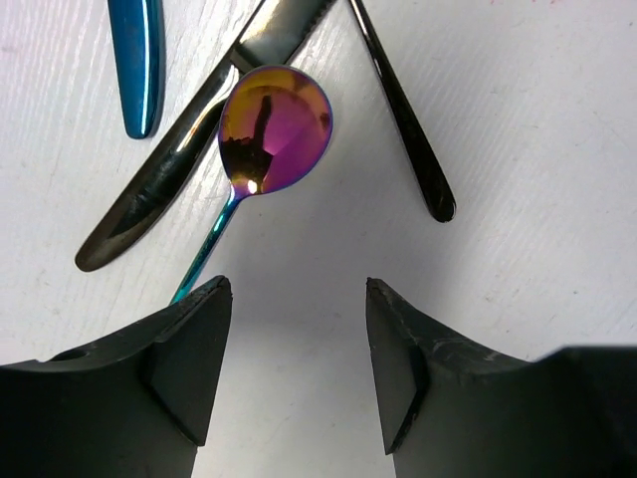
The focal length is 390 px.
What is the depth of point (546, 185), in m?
0.163
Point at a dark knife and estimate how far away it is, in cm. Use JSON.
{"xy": [280, 25], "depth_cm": 14.0}
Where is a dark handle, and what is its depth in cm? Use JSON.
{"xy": [434, 186], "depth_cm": 16.0}
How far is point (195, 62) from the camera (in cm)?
14.6
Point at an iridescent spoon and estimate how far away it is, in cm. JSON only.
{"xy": [275, 131], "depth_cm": 13.2}
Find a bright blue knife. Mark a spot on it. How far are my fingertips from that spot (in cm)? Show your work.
Where the fingertips would meet: at (297, 286), depth ≈ 14.9 cm
Bright blue knife: at (135, 19), depth ≈ 13.7 cm
Forward = object depth - fingertip depth = 13.7 - 14.9 = -1.2 cm
Right of the fingertips ≈ -5.7 cm
Down from the fingertips ≈ -9.6 cm
Straight-line distance = √(forward² + right² + down²) = √((-1.2)² + (-5.7)² + (-9.6)²) = 11.2 cm
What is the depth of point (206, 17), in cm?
14.1
